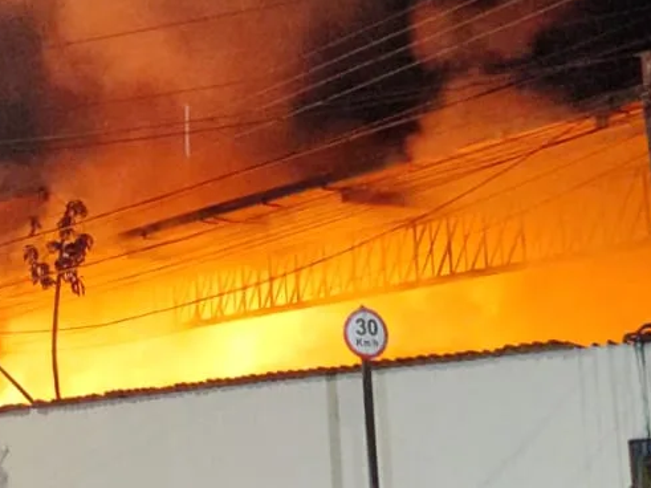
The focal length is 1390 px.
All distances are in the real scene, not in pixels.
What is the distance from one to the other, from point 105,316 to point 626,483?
52.0ft

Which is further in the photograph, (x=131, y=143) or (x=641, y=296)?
(x=131, y=143)

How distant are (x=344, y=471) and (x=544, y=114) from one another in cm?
527

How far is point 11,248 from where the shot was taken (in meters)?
24.1

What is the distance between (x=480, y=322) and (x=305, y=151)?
137 inches

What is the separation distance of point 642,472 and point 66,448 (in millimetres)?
7116

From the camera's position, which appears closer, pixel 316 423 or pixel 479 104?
pixel 316 423

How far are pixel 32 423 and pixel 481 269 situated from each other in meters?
6.81

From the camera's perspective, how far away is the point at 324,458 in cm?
1272

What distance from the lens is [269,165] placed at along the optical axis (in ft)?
70.1

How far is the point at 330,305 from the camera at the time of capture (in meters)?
21.8

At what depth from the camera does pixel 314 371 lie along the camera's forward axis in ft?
42.2

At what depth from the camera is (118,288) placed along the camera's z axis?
2471 centimetres

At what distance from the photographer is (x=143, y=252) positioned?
74.1ft

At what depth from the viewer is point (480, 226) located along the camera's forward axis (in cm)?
1979

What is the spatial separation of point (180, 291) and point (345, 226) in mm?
4454

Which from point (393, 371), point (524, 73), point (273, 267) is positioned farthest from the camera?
point (273, 267)

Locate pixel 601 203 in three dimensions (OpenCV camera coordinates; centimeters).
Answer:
(346, -52, 1827)

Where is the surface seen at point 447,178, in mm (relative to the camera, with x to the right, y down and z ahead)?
(1578, -872, 18676)

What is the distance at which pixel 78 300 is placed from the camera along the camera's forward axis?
25184 mm

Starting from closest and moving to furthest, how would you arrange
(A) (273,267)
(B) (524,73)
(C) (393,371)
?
(C) (393,371), (B) (524,73), (A) (273,267)

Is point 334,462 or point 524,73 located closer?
point 334,462

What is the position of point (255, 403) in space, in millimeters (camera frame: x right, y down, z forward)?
(-686, 1527, 13367)
